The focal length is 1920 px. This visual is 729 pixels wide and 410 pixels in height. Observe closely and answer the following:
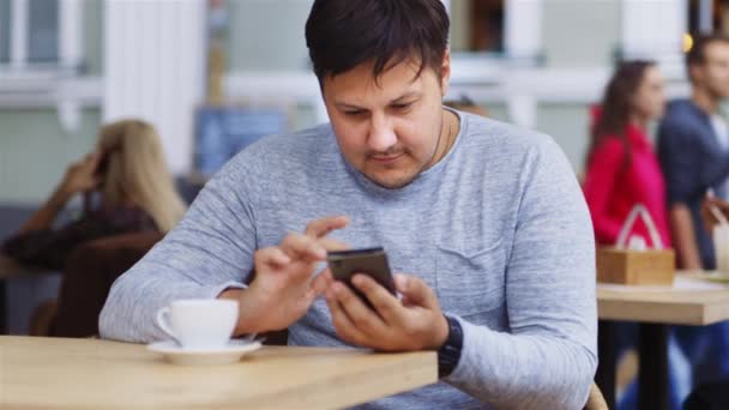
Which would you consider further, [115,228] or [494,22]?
[494,22]

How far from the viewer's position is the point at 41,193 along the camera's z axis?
1328 cm

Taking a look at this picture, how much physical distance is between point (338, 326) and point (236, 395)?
476mm

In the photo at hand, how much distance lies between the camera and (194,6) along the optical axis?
12310 mm

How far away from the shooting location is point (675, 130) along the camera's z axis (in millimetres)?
7484

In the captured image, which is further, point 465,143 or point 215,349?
point 465,143

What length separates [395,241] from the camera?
3016mm

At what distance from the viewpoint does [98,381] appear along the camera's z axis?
2226mm

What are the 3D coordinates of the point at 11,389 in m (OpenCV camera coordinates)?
(-0.40, 0.21, 2.16)

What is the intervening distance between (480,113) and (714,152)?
2.13 meters

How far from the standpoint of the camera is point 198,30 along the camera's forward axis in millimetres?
12352

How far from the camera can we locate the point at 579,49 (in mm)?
10917

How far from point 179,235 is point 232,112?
355 inches

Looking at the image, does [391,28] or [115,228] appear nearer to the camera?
[391,28]

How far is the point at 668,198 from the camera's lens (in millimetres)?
7585

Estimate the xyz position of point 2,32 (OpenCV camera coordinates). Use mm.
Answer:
(-2510, -1195, 13330)

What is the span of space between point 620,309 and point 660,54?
6.58 metres

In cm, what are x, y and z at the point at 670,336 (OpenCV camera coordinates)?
(101, 43, 633)

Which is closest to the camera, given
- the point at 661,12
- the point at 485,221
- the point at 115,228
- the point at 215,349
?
the point at 215,349

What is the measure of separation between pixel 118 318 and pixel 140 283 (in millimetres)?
65

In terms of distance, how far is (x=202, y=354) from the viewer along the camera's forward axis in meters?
2.39

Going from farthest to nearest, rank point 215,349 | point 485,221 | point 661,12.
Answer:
1. point 661,12
2. point 485,221
3. point 215,349

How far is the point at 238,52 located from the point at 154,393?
10.4 m
